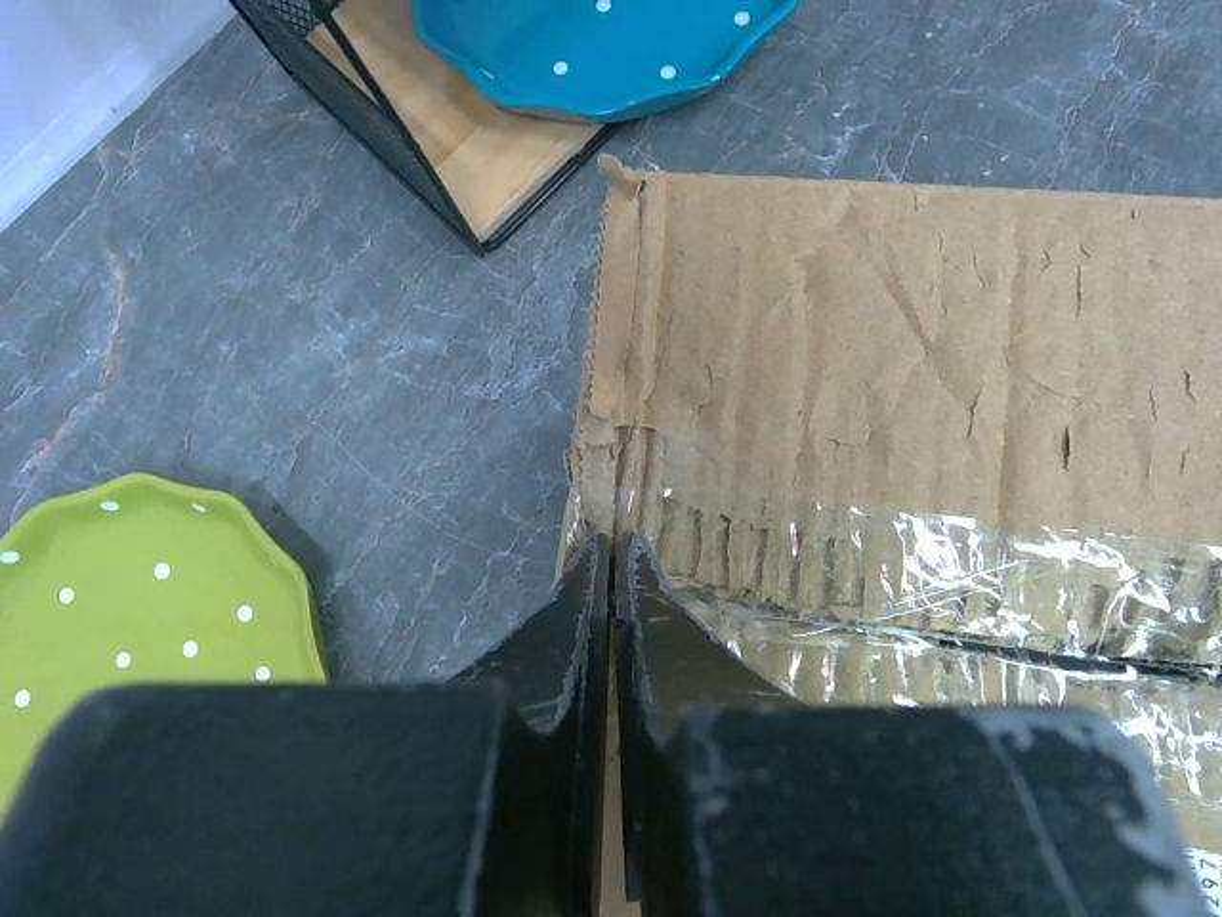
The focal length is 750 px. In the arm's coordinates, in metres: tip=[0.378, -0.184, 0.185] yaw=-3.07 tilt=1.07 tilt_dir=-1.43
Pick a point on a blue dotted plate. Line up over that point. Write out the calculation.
Blue dotted plate: pixel (562, 58)
Going straight down, the gripper lands at: (676, 582)
Offset right in the image ≈ -0.048 m
Offset up in the image ≈ 0.245 m
Image right, in the arm's axes = (cos(yaw), sin(yaw)) = (cos(-3.07), sin(-3.07)) = (-0.997, -0.072)
Image up, in the arm's axes = (-sin(yaw), cos(yaw)) = (0.072, -0.997)
Move = offset right × image right + offset up × image up = -0.048 × (-0.997, -0.072) + 0.245 × (0.072, -0.997) = (0.065, -0.241) m
New position = tip + move = (0.378, -0.184) + (0.065, -0.241) = (0.443, -0.425) m
Length of the move = √(0.065² + (-0.241)²) = 0.250 m
Lined up before the move (within 0.02 m)? 0.250 ≥ 0.02, so no
